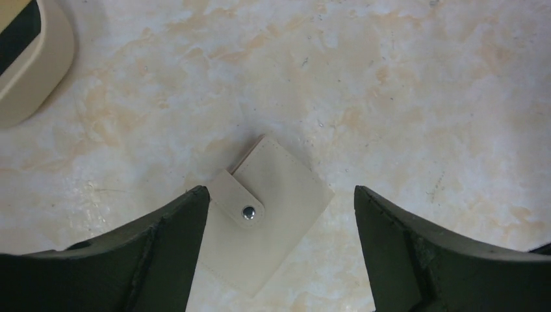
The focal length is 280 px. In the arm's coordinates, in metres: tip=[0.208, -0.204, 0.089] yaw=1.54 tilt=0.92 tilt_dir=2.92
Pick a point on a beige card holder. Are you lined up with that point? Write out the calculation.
Beige card holder: pixel (272, 188)
Where the gripper would land, going straight down: (260, 184)
Gap right in the image ≈ 0.009 m
Gap up in the image ≈ -0.003 m
Image right, in the arm's axes = (cos(yaw), sin(yaw)) = (cos(1.54), sin(1.54)) = (0.031, 1.000)
Image up, in the arm's axes = (-sin(yaw), cos(yaw)) = (-1.000, 0.031)
Move = gap right × image right + gap up × image up = 0.009 × (0.031, 1.000) + (-0.003) × (-1.000, 0.031) = (0.003, 0.009) m
Target = tip + move = (0.208, -0.204) + (0.003, 0.009) = (0.211, -0.195) m
Distance to move = √(0.003² + 0.009²) = 0.009 m
Lined up (within 0.02 m)? 0.009 < 0.02, so yes
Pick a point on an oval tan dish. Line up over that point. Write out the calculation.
Oval tan dish: pixel (37, 41)
Where the gripper would land, going straight down: (260, 184)
Gap right in the image ≈ -0.130 m
Gap up in the image ≈ 0.081 m
Image right, in the arm's axes = (cos(yaw), sin(yaw)) = (cos(1.54), sin(1.54)) = (0.031, 1.000)
Image up, in the arm's axes = (-sin(yaw), cos(yaw)) = (-1.000, 0.031)
Move = gap right × image right + gap up × image up = -0.130 × (0.031, 1.000) + 0.081 × (-1.000, 0.031) = (-0.085, -0.127) m
Target = tip + move = (0.208, -0.204) + (-0.085, -0.127) = (0.123, -0.331) m
Distance to move = √((-0.085)² + (-0.127)²) = 0.153 m
Lined up before the move (within 0.02 m)? 0.153 ≥ 0.02, so no
